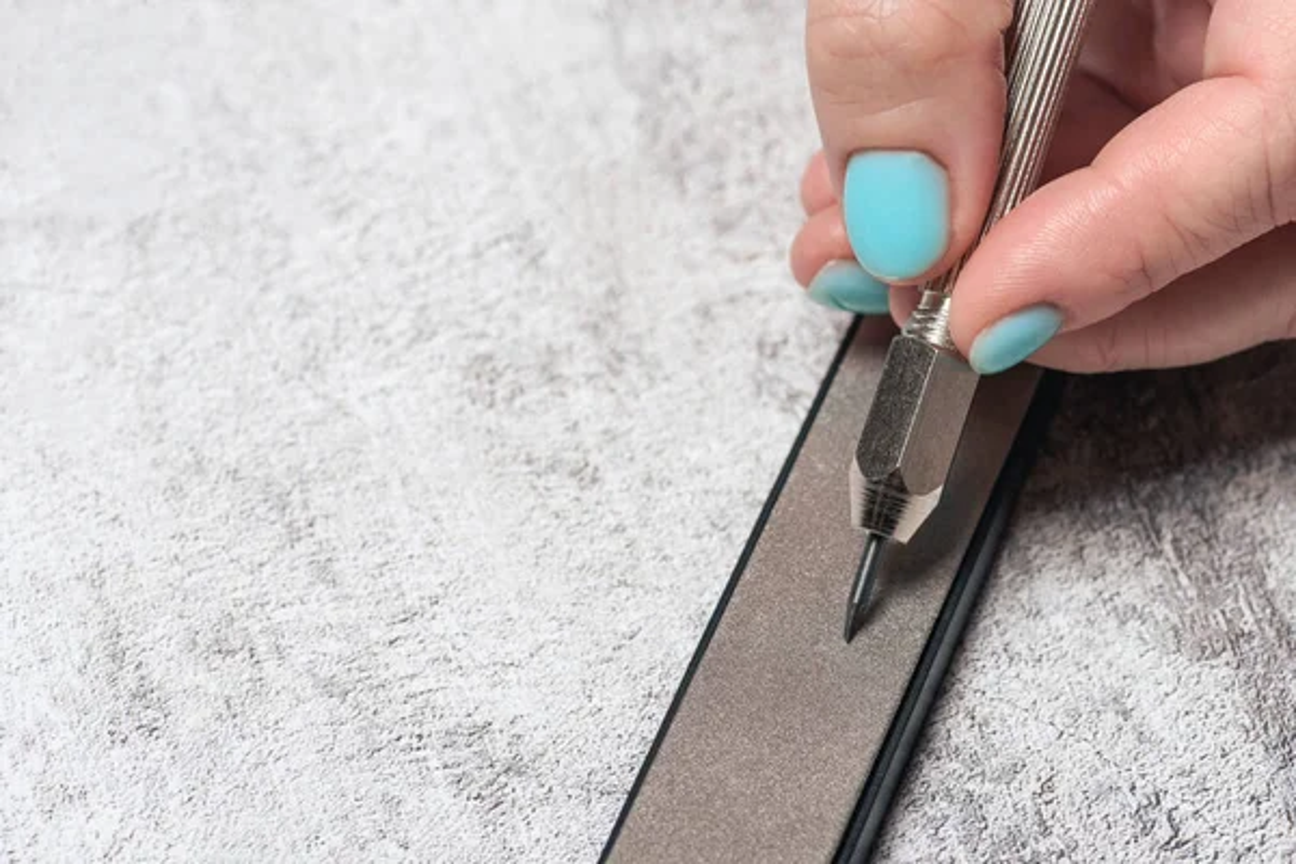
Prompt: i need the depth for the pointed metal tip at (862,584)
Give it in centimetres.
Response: 23.0

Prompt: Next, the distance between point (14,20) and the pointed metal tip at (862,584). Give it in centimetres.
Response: 14.1

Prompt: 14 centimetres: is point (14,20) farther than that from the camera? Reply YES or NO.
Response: YES

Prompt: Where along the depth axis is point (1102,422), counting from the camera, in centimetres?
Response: 25.1

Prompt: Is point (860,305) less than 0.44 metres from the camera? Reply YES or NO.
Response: YES

